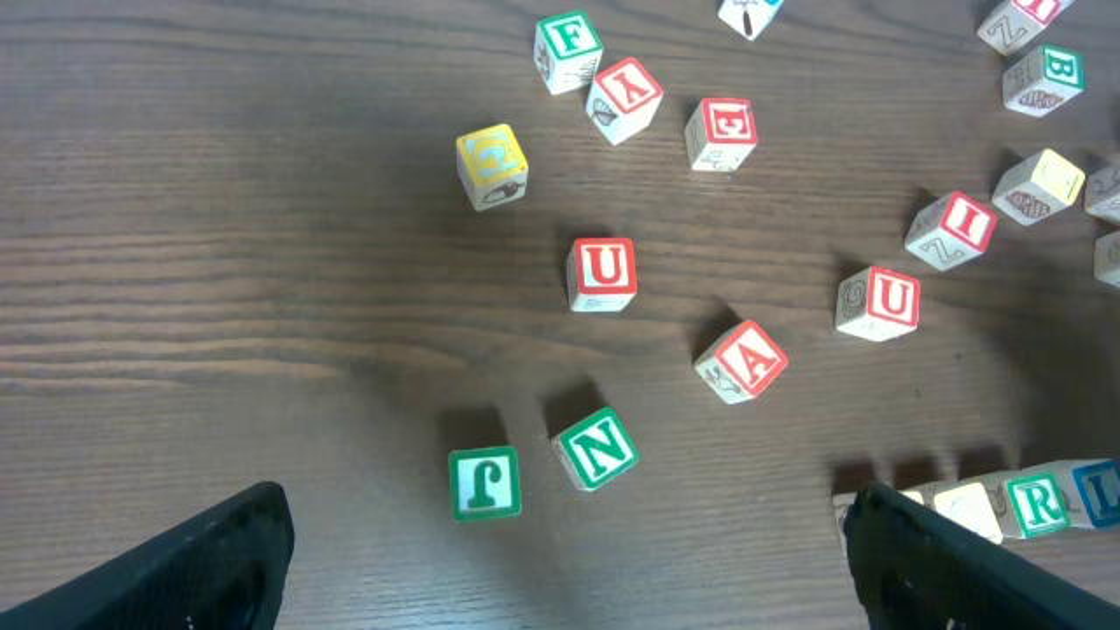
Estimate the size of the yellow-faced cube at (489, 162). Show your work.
Actual span ≈ 3.9 cm
Endpoints: (478, 132), (505, 202)
Apparent span = sqrt((505 - 478)^2 + (202 - 132)^2) = 75 px
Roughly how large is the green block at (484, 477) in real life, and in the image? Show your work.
Actual span ≈ 3.0 cm
Endpoints: (482, 448), (488, 518)
Apparent span = sqrt((488 - 482)^2 + (518 - 448)^2) = 70 px
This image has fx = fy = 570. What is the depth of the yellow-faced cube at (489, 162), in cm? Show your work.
Distance = focal length * actual span / apparent span = 570 * 3.9 / 75 = 29.6 cm
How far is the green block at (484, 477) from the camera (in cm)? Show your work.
Distance = focal length * actual span / apparent span = 570 * 3.0 / 70 = 24.4 cm
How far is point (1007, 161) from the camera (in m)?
0.383
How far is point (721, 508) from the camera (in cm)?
29.3
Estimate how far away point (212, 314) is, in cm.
28.4
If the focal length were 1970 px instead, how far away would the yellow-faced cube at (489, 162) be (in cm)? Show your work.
Distance = focal length * actual span / apparent span = 1970 * 3.9 / 75 = 102.4 cm
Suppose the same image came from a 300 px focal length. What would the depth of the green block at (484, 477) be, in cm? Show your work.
Distance = focal length * actual span / apparent span = 300 * 3.0 / 70 = 12.9 cm
